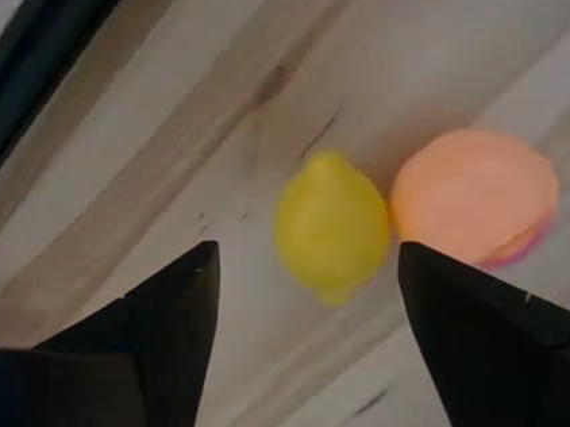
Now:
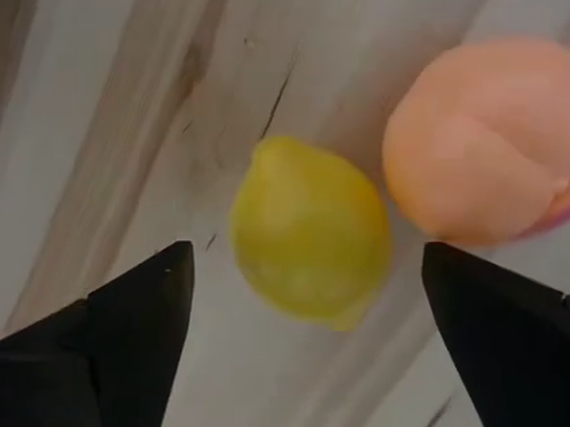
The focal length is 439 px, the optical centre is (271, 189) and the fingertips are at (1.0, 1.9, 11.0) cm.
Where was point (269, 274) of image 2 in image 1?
[295, 249]
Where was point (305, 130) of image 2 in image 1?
[345, 149]
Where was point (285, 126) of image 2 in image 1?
[331, 143]
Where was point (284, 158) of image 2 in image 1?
[334, 168]
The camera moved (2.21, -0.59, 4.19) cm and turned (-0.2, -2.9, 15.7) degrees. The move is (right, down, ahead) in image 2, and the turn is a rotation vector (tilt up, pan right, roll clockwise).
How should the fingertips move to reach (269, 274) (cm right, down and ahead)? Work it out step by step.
Same point in image 1: (295, 249)
Lens distortion: small
Without the rotation = (295, 249) rotated by (0.2, 2.9, -15.7) degrees = (332, 236)
Disparity in x = 332 - 269 = 63 px
Pixels from centre = 332 - 271 = 61 px
Depth = (focal length * move right - pixels from centre * move ahead) / disparity = (439 * 2.21 - 61 * 4.19) / 63 = (970.19 - 255.59) / 63 = 714.6 / 63 = 11.3 cm
Right of the camera = (x - centre x) * depth / focal length = (269 - 271) * 11.3 / 439 = -0.1 cm
Down from the camera = (y - centre y) * depth / focal length = (274 - 189) * 11.3 / 439 = 2.2 cm
Offset = (right, down, depth) - fingertips = (-0.1, 2.2, 11.3) - (1.0, 1.9, 11.0) = (-1.1, 0.3, 0.3) cm
Would the fingertips close on that exact spot? yes
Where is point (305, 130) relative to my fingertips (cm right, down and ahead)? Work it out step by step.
Same point in image 1: (345, 149)
Lens distortion: small
Without the rotation = (345, 149) rotated by (0.2, 2.9, -15.7) degrees = (354, 125)
Disparity in x = 354 - 305 = 49 px
Pixels from centre = 354 - 271 = 83 px
Depth = (focal length * move right - pixels from centre * move ahead) / disparity = (439 * 2.21 - 83 * 4.19) / 49 = (970.19 - 347.77) / 49 = 622.42 / 49 = 12.7 cm
Right of the camera = (x - centre x) * depth / focal length = (305 - 271) * 12.7 / 439 = 1.0 cm
Down from the camera = (y - centre y) * depth / focal length = (130 - 189) * 12.7 / 439 = -1.7 cm
Offset = (right, down, depth) - fingertips = (1.0, -1.7, 12.7) - (1.0, 1.9, 11.0) = (0.0, -3.6, 1.7) cm
Would the fingertips close on that exact spot? no
